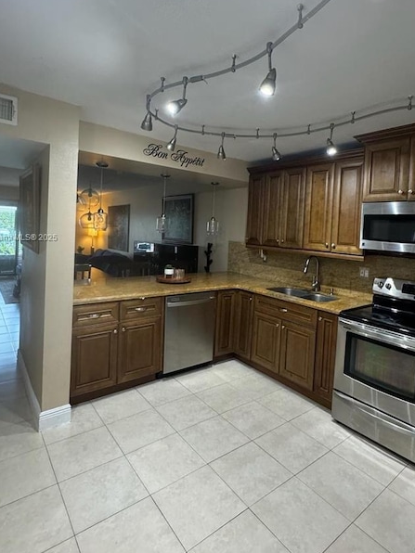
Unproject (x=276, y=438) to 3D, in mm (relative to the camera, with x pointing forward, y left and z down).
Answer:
(2584, -537, 1204)

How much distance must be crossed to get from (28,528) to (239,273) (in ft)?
10.6

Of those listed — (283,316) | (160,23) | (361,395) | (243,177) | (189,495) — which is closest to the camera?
(160,23)

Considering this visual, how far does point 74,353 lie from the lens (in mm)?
2869

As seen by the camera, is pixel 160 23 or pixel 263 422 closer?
pixel 160 23

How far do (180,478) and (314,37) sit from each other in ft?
8.48

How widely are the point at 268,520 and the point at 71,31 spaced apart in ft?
8.89

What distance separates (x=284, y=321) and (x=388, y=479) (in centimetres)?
144

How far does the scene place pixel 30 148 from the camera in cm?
257

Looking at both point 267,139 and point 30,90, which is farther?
point 267,139

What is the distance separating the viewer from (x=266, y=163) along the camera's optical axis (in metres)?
3.77

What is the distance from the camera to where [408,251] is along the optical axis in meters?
2.41

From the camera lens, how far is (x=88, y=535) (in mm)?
1848

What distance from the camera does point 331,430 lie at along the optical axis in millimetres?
2686

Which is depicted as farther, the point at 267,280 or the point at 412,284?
the point at 267,280

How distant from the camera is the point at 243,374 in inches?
143

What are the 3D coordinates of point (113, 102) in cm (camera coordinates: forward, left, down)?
(230, 68, -129)

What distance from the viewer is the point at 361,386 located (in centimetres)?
256

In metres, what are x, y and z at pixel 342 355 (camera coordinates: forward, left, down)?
(2.69, -1.12, 0.64)

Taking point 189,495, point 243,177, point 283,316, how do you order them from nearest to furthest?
point 189,495 < point 283,316 < point 243,177

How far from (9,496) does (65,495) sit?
30 cm

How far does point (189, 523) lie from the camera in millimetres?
1898

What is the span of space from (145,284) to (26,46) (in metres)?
2.32
